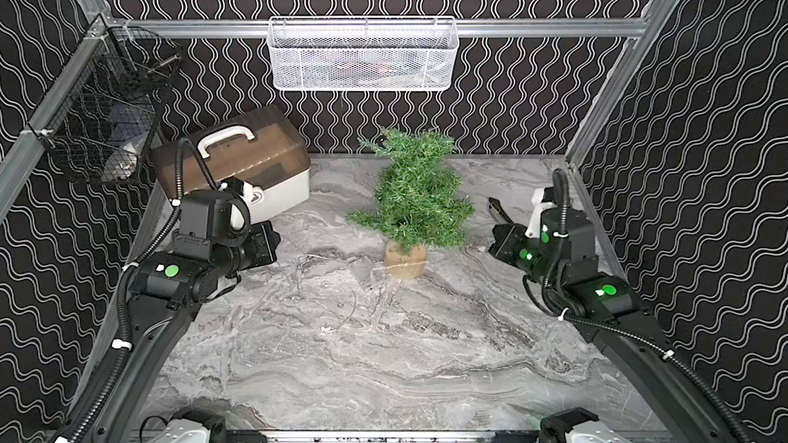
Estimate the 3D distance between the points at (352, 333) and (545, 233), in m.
0.475
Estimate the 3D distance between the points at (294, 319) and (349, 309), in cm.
12.2
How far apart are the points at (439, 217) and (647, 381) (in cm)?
39.1
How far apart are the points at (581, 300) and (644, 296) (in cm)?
58.4
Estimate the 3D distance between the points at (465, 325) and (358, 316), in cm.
22.9
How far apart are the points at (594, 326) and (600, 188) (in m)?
0.752
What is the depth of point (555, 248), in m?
0.583
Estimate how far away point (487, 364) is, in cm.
86.7
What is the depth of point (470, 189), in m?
1.158
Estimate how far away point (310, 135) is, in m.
1.229
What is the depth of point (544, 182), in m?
1.176
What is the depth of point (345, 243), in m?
1.049
